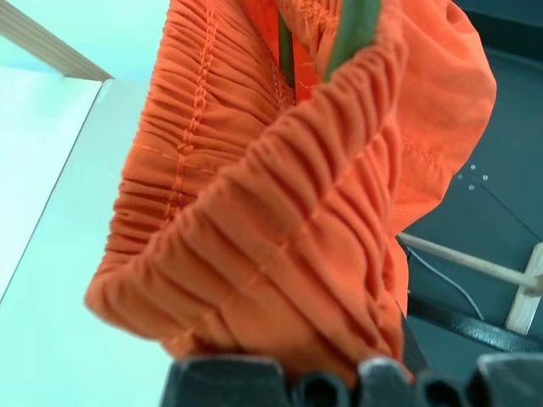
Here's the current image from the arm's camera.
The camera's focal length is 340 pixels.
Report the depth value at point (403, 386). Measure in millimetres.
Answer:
The camera is 55 millimetres from point (403, 386).
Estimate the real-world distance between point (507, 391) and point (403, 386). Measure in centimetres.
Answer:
Best guess: 1.5 centimetres.
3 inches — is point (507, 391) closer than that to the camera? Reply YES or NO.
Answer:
YES
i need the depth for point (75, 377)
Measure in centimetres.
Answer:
Maybe 37.1 centimetres.
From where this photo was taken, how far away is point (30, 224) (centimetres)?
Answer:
50.9 centimetres, roughly.
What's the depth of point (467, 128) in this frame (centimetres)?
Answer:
Estimated at 12.9 centimetres.
